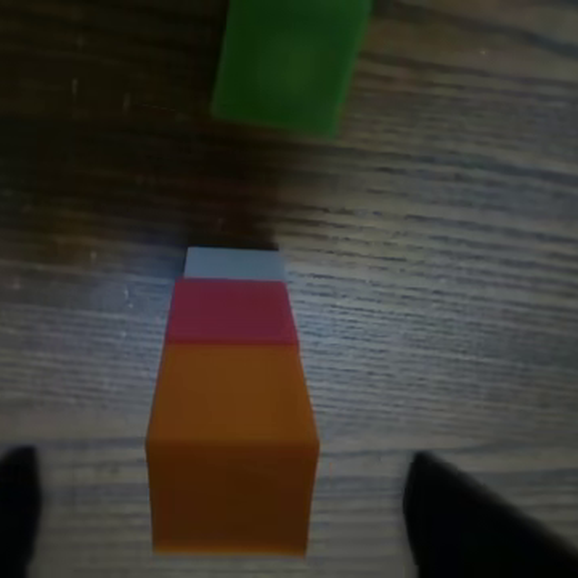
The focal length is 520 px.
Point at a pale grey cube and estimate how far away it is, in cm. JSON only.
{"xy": [235, 264], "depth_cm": 13.6}
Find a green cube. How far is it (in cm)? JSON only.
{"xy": [293, 65], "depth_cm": 9.8}
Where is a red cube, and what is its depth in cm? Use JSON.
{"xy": [230, 313], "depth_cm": 10.8}
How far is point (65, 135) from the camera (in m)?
0.13
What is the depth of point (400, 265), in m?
0.15
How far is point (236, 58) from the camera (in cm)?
9.9
